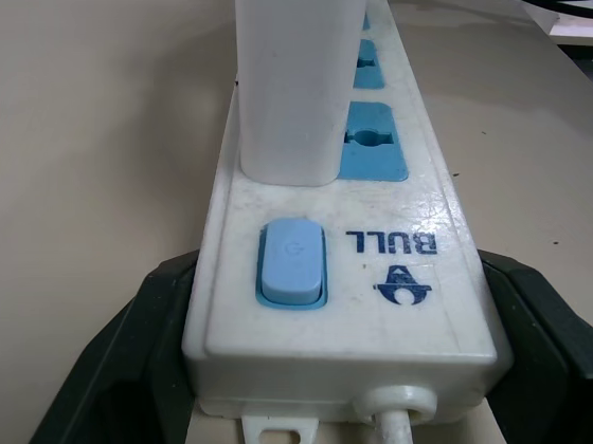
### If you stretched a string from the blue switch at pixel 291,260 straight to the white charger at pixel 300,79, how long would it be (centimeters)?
3.4 cm

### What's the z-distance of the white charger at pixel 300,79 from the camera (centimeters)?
7.8 cm

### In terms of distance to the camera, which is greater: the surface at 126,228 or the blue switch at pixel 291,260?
the surface at 126,228

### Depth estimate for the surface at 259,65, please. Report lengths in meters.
0.077 m

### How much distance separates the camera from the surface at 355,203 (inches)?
3.6 in

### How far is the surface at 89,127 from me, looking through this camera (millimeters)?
145 mm

